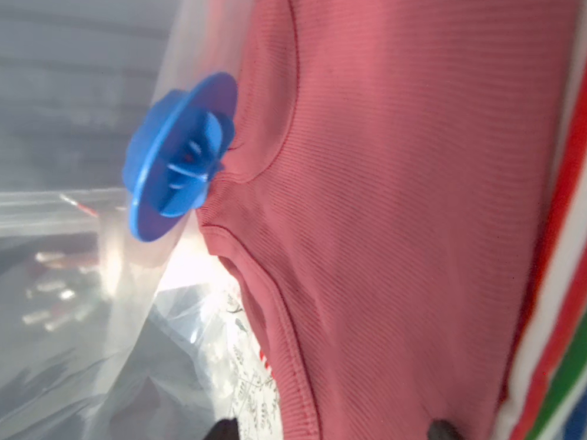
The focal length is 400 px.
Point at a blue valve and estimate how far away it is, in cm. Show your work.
Location: (182, 139)
Edge pixels: (135, 235), (216, 72)
Apparent size = √((216 - 135)² + (235 - 72)²) = 182 px
Actual size ≈ 4.6 cm
Depth = focal length · actual size / apparent size = 400 · 4.6 / 182 = 10.1 cm
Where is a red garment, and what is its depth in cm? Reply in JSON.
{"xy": [371, 215], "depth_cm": 12.3}
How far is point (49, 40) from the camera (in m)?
0.37
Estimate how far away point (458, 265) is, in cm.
9.6
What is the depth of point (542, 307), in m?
0.08
